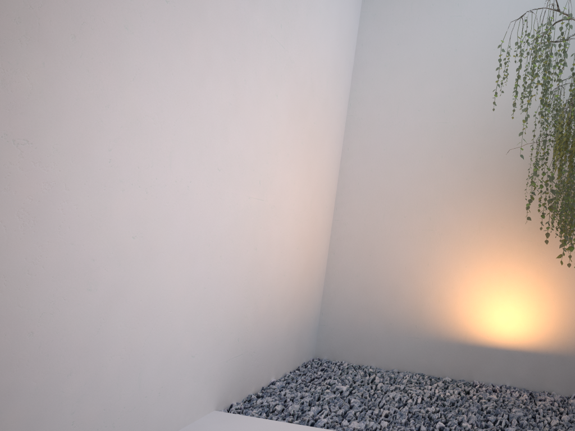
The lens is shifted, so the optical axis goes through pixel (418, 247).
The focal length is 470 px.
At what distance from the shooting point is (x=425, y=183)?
3.84 meters

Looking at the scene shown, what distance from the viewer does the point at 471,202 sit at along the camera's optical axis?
12.4ft

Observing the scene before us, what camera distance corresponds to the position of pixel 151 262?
184cm

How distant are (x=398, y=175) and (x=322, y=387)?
5.70 feet

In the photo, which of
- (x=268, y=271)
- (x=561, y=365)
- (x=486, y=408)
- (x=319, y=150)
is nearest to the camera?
(x=268, y=271)

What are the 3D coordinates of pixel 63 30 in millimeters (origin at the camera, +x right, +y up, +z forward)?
(-1035, 622, 1355)

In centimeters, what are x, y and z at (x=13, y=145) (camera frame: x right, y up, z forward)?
(-109, 27, 126)

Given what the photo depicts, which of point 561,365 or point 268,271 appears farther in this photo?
point 561,365

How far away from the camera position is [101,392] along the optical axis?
65.8 inches

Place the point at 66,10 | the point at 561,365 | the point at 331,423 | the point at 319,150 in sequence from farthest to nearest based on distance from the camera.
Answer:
the point at 561,365
the point at 319,150
the point at 331,423
the point at 66,10

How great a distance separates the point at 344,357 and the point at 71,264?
259 centimetres

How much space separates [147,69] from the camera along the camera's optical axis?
169 cm

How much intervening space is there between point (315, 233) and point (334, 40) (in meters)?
1.42

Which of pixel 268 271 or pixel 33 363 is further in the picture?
pixel 268 271

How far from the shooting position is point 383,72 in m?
3.91

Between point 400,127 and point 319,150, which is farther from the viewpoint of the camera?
point 400,127

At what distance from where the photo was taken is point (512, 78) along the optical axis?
377cm

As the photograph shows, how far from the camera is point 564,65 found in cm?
280

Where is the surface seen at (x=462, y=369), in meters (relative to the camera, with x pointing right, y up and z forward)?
(0.36, -0.97, 3.75)

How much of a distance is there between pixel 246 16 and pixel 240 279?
1.31 m

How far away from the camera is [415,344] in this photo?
3808mm

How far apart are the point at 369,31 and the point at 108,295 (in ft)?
10.1

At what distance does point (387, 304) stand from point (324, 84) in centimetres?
175
